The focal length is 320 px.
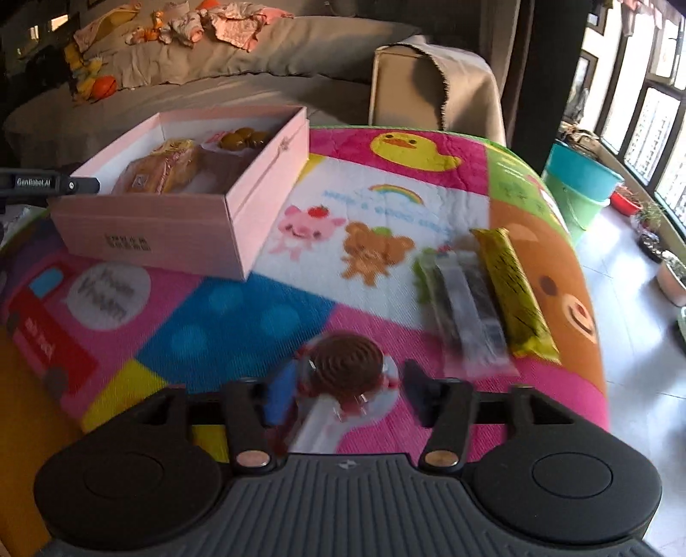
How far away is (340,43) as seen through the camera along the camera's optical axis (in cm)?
95.8

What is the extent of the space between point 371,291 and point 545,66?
1067 mm

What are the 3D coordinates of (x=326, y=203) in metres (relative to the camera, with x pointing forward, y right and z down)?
(0.287, -0.020, -0.078)

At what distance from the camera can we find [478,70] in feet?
1.577

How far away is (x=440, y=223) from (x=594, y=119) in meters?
3.850

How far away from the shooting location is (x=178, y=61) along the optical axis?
3.643 ft

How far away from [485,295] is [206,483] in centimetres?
20.5

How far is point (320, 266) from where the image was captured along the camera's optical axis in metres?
0.231

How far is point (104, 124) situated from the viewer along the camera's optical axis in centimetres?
81.7

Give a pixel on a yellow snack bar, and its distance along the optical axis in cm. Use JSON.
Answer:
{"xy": [512, 291], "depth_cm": 20.0}

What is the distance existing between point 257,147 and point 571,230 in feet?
4.298

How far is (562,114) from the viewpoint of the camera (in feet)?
2.802

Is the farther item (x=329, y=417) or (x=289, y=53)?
(x=289, y=53)

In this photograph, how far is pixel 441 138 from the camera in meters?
0.435

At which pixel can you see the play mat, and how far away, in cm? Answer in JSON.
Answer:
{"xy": [239, 317], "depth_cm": 19.5}

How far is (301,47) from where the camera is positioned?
3.277 feet

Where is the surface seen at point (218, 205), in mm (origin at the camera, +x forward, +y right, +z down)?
(170, -75, -48)

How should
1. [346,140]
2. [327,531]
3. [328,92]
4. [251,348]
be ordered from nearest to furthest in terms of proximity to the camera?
[327,531], [251,348], [346,140], [328,92]

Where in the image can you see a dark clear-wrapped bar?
(467, 300)

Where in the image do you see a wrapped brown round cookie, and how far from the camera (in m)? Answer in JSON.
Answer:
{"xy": [347, 364], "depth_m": 0.137}

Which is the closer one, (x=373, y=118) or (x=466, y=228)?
(x=466, y=228)
